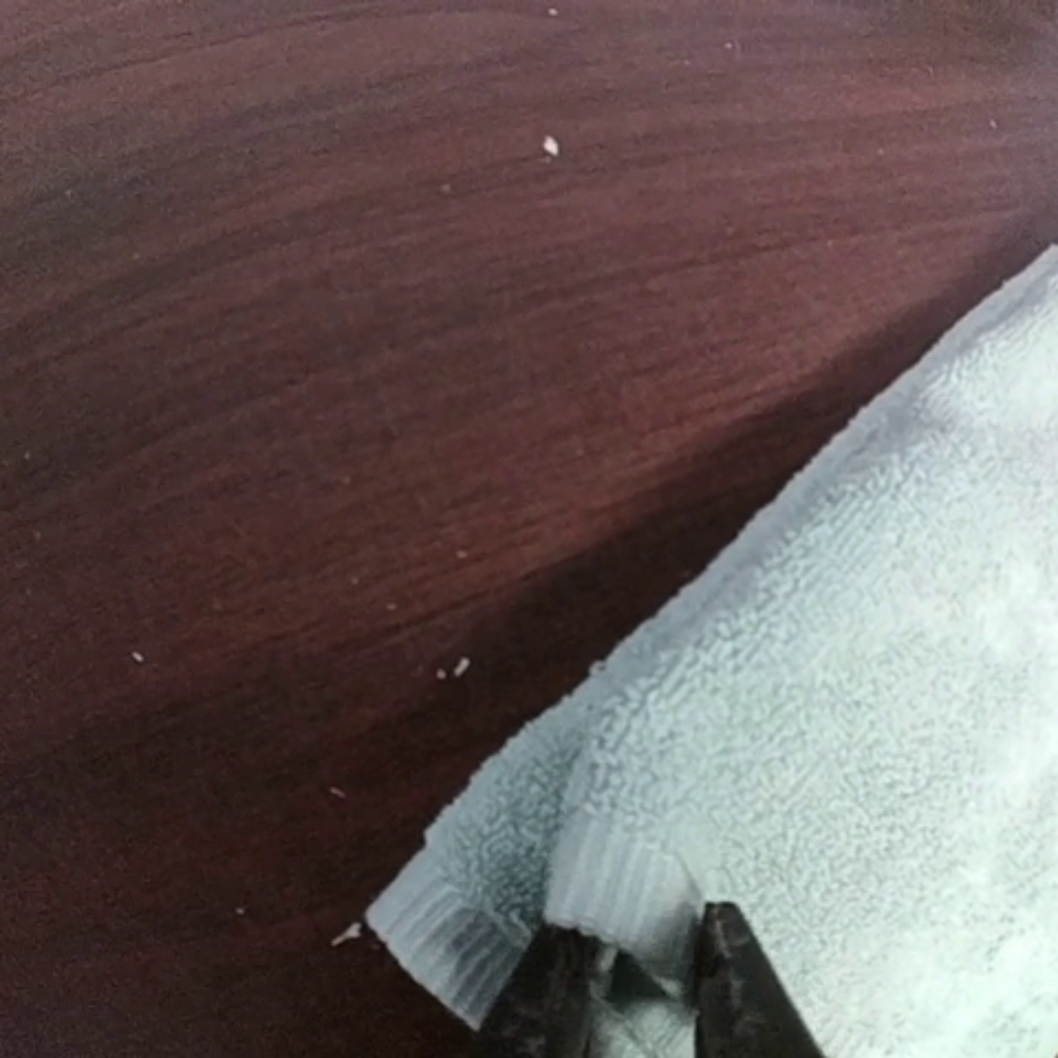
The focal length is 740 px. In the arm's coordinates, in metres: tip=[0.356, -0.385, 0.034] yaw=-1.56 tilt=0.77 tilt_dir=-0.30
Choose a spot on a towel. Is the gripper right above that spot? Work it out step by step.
Towel: at (918, 728)
Spot straight below the gripper: (644, 935)
Error right in the picture ≈ 0.045 m
Error up in the picture ≈ 0.029 m
Picture right, in the arm's axes = (cos(yaw), sin(yaw)) = (cos(-1.56), sin(-1.56)) = (0.011, -1.000)
Picture up, in the arm's axes = (-sin(yaw), cos(yaw)) = (1.000, 0.011)
Move = error right × picture right + error up × picture up = 0.045 × (0.011, -1.000) + 0.029 × (1.000, 0.011) = (0.029, -0.045) m
Goal = tip + move = (0.356, -0.385) + (0.029, -0.045) = (0.385, -0.430) m
Distance to move = √(0.029² + (-0.045)²) = 0.054 m
Lined up (within 0.02 m)? 0.054 ≥ 0.02, so no
